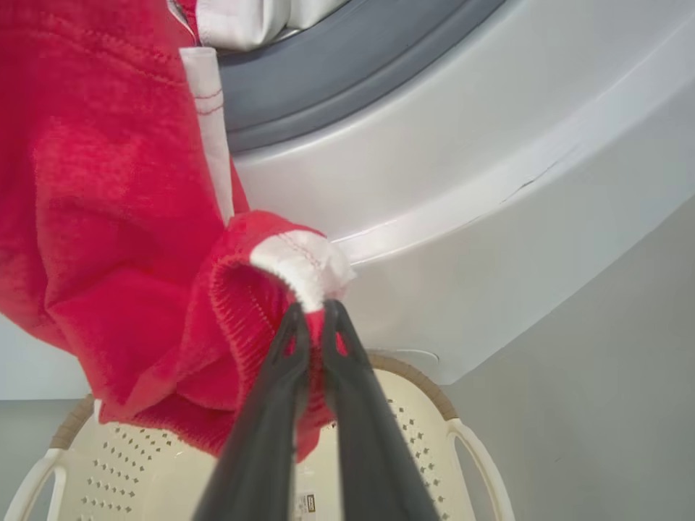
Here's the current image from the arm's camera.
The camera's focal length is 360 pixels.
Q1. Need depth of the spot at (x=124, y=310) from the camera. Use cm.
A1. Roughly 13.9 cm.

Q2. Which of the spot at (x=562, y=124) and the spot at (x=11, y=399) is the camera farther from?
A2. The spot at (x=11, y=399).

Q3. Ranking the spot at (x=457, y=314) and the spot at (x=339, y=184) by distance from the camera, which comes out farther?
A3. The spot at (x=457, y=314).

